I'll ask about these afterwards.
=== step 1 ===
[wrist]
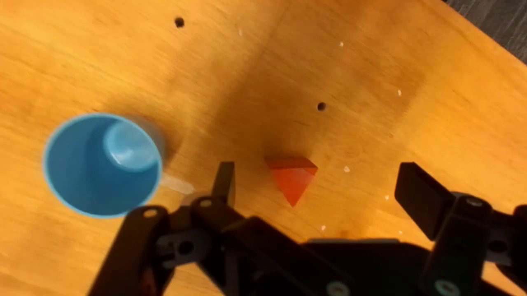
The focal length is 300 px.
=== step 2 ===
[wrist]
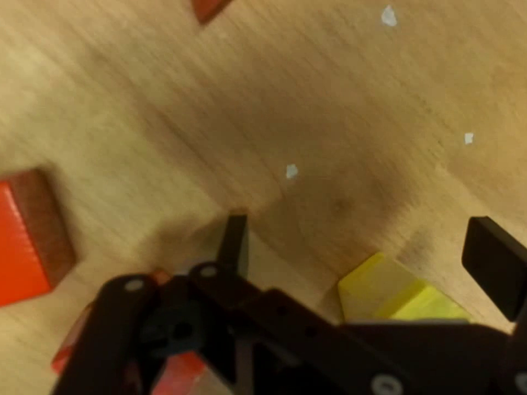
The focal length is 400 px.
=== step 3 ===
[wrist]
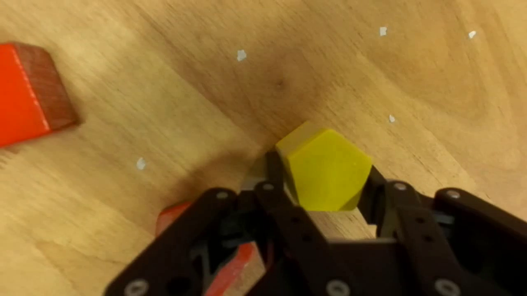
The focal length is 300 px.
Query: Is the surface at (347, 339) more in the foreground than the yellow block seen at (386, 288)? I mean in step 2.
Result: Yes.
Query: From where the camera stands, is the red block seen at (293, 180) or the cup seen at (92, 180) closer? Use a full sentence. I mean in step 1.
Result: Looking at the red block seen at (293, 180) and the cup seen at (92, 180), the camera sits closer to the cup.
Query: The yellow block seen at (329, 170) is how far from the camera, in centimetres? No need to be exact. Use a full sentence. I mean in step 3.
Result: In camera coordinates, the yellow block seen at (329, 170) has a depth of 14 centimetres.
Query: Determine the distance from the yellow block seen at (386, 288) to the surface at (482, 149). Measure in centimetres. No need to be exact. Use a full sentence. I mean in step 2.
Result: A string stretched from the yellow block seen at (386, 288) to the surface at (482, 149) would measure 8 centimetres.
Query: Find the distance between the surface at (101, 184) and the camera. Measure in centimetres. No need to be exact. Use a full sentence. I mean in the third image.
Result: The estimated depth of the surface at (101, 184) from the camera is 16 centimetres.
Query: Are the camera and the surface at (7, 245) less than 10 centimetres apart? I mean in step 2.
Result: No.
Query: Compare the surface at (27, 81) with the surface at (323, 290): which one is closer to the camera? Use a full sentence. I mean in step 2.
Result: Between the surface at (27, 81) and the surface at (323, 290), the one that comes first in depth is the surface at (27, 81).
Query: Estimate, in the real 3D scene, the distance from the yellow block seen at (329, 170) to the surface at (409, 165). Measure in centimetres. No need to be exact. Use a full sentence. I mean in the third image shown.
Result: A string stretched from the yellow block seen at (329, 170) to the surface at (409, 165) would measure 8 centimetres.
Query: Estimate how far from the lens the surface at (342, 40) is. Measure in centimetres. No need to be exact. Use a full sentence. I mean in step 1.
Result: From the lens, the surface at (342, 40) is about 30 centimetres away.
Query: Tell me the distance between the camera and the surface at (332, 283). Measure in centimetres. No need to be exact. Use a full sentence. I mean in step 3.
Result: The range from the camera to the surface at (332, 283) is 7 centimetres.
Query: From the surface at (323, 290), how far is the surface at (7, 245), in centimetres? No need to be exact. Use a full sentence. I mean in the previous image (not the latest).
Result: Measured in 3D, the distance from the surface at (323, 290) to the surface at (7, 245) is 12 centimetres.
